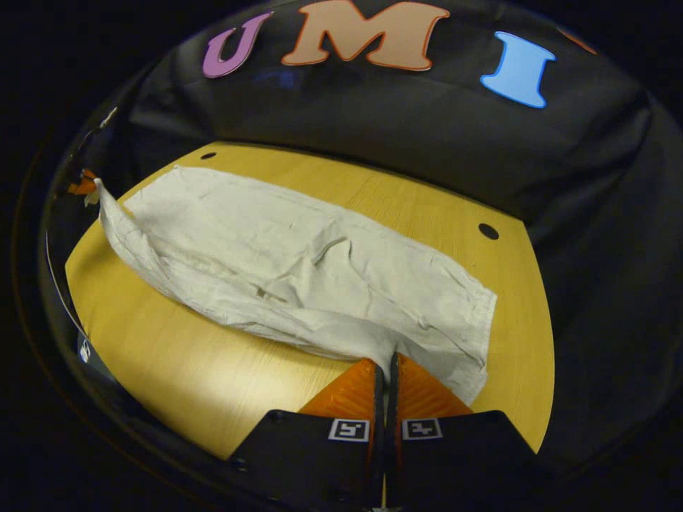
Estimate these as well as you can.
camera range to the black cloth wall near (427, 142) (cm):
45.5
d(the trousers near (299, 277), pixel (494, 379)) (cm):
30.0
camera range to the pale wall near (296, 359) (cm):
Not in this picture.
